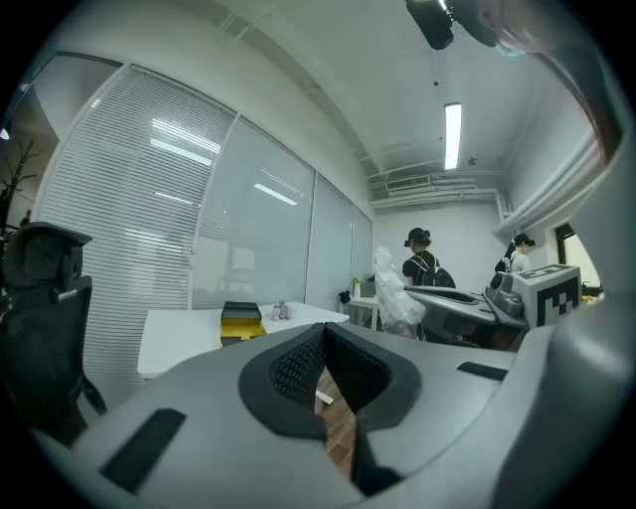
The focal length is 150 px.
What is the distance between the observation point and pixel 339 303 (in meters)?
2.117

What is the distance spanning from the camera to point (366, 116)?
168.9 centimetres

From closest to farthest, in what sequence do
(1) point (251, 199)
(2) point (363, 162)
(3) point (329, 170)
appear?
(1) point (251, 199)
(3) point (329, 170)
(2) point (363, 162)

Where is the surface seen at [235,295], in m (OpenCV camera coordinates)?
(-0.613, 0.314, 0.981)

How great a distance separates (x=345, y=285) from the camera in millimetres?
2255

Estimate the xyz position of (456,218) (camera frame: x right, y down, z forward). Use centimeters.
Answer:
(290.0, -72.8, 249.5)

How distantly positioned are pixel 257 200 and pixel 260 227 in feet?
0.722

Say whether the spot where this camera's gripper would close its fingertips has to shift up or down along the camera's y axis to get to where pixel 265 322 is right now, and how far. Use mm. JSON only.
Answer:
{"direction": "down", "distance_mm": 348}

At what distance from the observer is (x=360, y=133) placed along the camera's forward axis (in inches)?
77.38

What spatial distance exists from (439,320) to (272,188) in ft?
4.572

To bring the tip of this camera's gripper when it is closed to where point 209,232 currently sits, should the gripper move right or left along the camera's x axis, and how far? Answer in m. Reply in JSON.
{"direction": "left", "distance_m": 0.725}

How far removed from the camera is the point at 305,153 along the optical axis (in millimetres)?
1535

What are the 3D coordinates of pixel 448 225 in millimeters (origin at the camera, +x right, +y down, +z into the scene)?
(2722, -578, 2579)

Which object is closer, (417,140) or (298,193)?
(298,193)

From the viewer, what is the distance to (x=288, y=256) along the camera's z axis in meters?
1.388

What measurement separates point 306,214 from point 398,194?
222.4cm

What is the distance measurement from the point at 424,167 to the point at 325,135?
2.163m

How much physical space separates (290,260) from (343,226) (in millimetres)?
1129

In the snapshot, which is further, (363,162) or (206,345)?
(363,162)

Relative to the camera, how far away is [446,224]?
8.539 feet

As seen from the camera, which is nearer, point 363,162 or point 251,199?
point 251,199

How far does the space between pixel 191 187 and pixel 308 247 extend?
116.7 cm

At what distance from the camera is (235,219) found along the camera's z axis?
3.228 ft

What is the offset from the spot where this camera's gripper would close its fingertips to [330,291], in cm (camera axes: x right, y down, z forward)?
(13.1, 46.3, 181.9)

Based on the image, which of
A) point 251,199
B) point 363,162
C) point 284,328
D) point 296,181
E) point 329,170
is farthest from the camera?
point 363,162

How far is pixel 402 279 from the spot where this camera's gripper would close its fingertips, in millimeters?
97

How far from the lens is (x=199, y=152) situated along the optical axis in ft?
2.389
